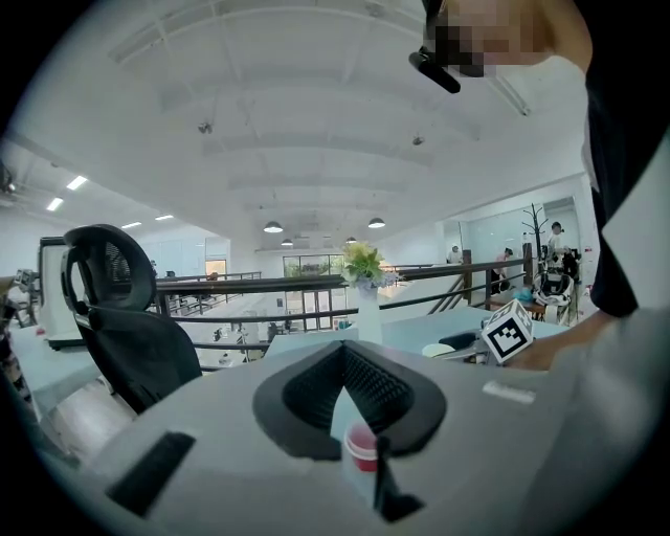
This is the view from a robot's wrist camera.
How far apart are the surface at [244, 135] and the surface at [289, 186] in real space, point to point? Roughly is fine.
~192 centimetres

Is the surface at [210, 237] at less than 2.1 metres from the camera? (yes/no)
no

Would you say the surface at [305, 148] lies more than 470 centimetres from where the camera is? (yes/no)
no

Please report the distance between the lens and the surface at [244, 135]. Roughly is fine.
~222 centimetres

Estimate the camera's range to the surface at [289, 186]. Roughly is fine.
~408 centimetres

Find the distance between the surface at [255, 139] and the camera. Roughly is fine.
~242 centimetres

